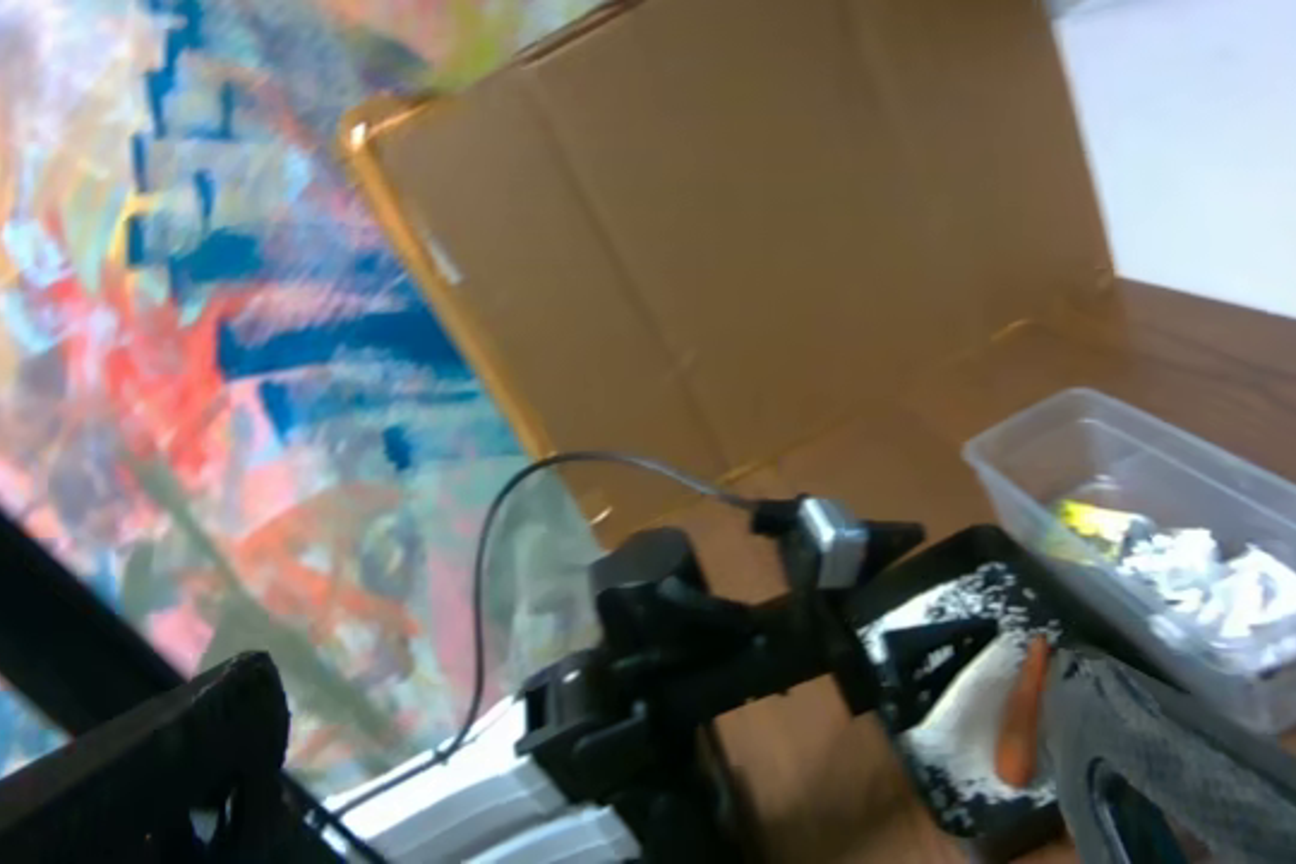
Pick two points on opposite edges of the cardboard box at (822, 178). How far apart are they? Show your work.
True size ≈ 82.9 cm
Edges: (452, 329), (1063, 81)
Apparent size = √((1063 − 452)² + (329 − 81)²) = 659 px
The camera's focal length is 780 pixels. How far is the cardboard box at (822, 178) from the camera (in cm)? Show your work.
Depth = focal length × true size / apparent size = 780 × 82.9 / 659 = 98.1 cm
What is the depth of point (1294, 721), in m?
0.485
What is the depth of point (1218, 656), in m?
0.474
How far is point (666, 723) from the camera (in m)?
0.480
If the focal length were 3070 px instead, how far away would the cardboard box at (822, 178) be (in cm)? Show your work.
Depth = focal length × true size / apparent size = 3070 × 82.9 / 659 = 386.2 cm
